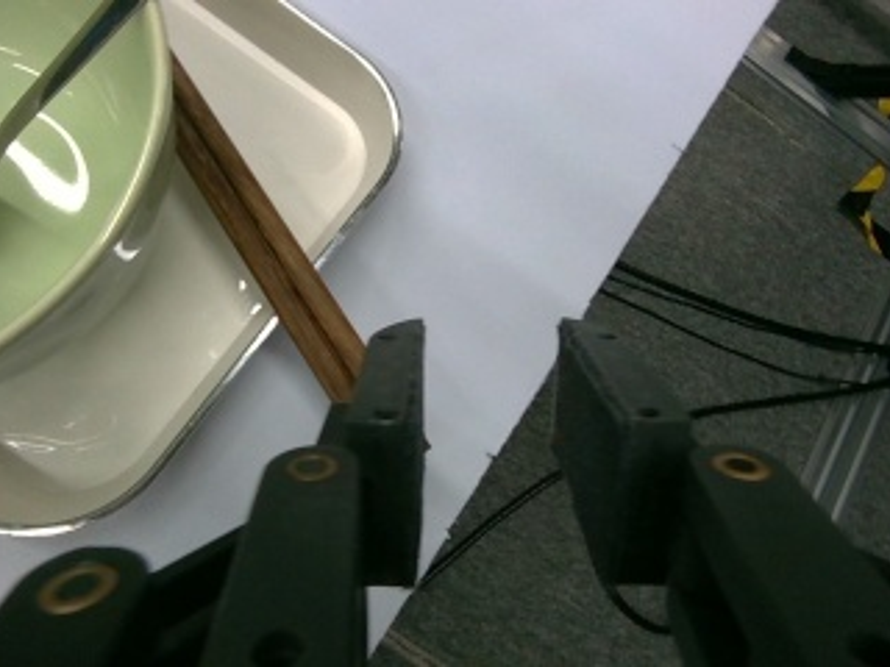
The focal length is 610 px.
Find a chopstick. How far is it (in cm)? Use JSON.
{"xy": [312, 318], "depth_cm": 15.5}
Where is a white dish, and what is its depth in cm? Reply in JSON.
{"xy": [37, 451], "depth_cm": 14.8}
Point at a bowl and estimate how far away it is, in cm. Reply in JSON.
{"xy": [59, 223], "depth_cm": 15.1}
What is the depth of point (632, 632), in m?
0.79
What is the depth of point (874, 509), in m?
0.89
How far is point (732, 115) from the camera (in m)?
0.98
